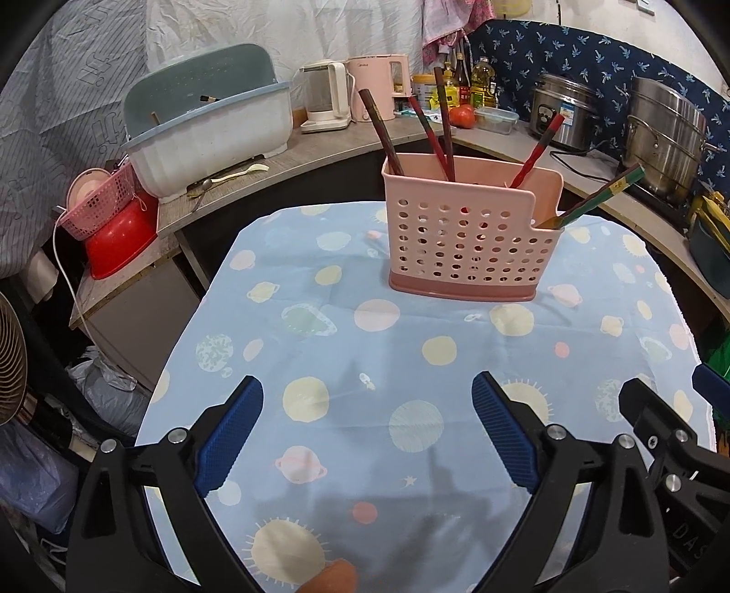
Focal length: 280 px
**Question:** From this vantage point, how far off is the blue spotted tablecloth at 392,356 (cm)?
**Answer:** Approx. 27.1 cm

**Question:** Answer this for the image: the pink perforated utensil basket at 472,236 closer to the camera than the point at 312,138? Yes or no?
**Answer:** Yes

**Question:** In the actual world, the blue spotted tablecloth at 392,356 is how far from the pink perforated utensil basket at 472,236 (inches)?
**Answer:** Approx. 5.5 in

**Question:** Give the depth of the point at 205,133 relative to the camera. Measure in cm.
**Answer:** Approx. 43.5 cm

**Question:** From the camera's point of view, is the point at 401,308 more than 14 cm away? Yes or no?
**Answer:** Yes

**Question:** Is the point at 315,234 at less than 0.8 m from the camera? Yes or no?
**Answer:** Yes

